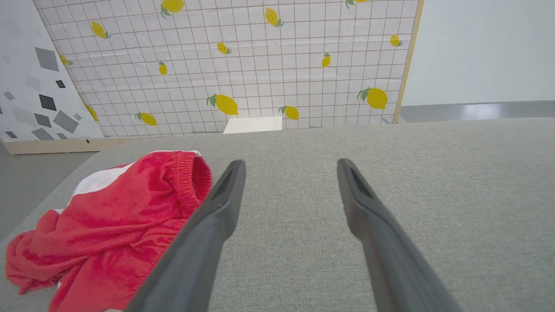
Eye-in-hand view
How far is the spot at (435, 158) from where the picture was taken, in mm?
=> From where the picture was taken, the spot at (435, 158) is about 328 mm away.
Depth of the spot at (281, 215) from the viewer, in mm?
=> The depth of the spot at (281, 215) is 266 mm.
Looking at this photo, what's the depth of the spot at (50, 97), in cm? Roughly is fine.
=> The distance from the camera to the spot at (50, 97) is 91 cm.
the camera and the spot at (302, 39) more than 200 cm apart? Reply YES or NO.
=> NO.
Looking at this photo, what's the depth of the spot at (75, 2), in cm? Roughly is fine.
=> From the lens, the spot at (75, 2) is about 71 cm away.
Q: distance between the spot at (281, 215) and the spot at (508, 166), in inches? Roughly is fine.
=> From the spot at (281, 215) to the spot at (508, 166) it is 12 in.
